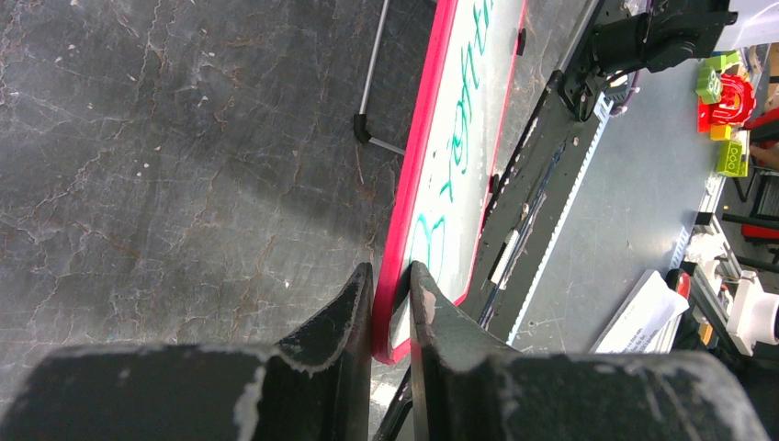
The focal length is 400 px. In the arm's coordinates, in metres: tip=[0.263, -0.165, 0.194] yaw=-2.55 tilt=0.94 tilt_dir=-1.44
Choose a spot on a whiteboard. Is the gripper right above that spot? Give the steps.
Whiteboard: pixel (439, 129)
Where the gripper would land: (264, 231)
Offset right in the image ≈ 0.016 m
Offset up in the image ≈ 0.052 m
Image right, in the arm's axes = (cos(yaw), sin(yaw)) = (cos(-2.55), sin(-2.55)) = (-0.830, -0.558)
Image up, in the arm's axes = (-sin(yaw), cos(yaw)) = (0.558, -0.830)
Move = offset right × image right + offset up × image up = 0.016 × (-0.830, -0.558) + 0.052 × (0.558, -0.830) = (0.016, -0.052) m
Target = tip + move = (0.263, -0.165) + (0.016, -0.052) = (0.279, -0.217) m
Length of the move = √(0.016² + (-0.052)²) = 0.054 m
Lined up (within 0.02 m)? 0.054 ≥ 0.02, so no
